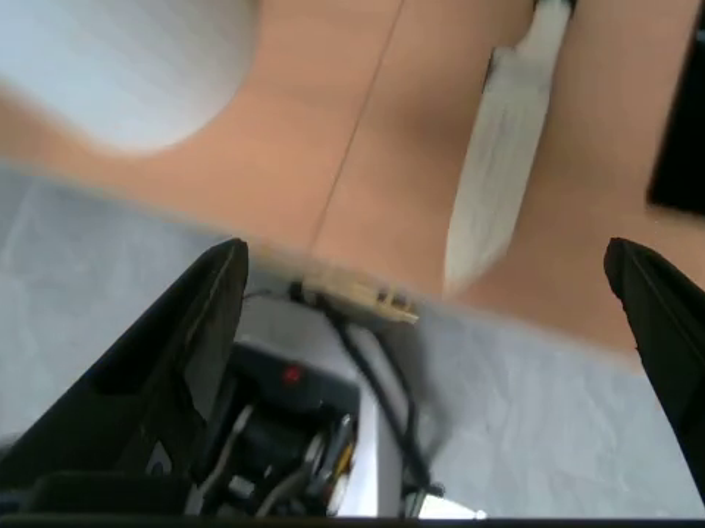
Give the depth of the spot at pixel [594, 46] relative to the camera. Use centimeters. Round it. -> 30 cm
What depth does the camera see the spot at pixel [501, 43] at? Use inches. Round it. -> 12 in
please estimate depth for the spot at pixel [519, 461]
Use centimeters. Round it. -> 102 cm
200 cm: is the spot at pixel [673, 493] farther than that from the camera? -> No
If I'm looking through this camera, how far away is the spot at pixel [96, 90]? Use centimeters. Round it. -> 29 cm
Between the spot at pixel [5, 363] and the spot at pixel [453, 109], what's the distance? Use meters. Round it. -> 1.58 m
